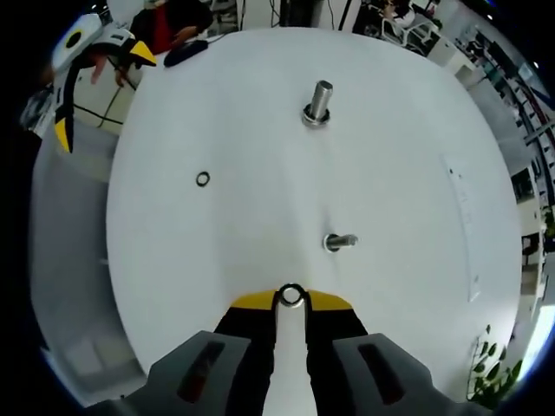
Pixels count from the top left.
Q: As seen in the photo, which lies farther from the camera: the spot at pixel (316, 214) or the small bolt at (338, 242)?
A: the spot at pixel (316, 214)
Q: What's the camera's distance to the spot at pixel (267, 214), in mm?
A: 195 mm
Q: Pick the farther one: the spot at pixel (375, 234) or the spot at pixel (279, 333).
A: the spot at pixel (375, 234)
